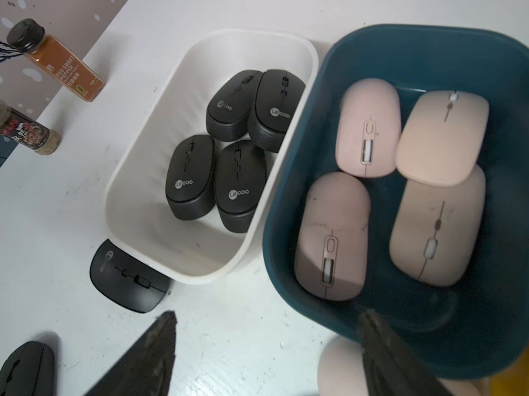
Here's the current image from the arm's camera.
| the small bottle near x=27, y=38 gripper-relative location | left: 30.9 centimetres; up: 10.0 centimetres; forward: 29.3 centimetres |
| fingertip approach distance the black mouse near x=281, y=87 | 22.1 centimetres |
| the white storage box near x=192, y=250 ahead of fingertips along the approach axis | 14.6 centimetres |
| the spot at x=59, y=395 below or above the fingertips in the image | below |
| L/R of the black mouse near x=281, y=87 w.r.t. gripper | right |
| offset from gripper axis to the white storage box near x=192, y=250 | left: 8.3 centimetres; down: 9.3 centimetres |
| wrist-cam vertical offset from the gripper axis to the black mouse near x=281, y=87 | up: 5.4 centimetres |
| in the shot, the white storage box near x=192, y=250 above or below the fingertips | above |
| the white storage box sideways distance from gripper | left: 8.3 centimetres |
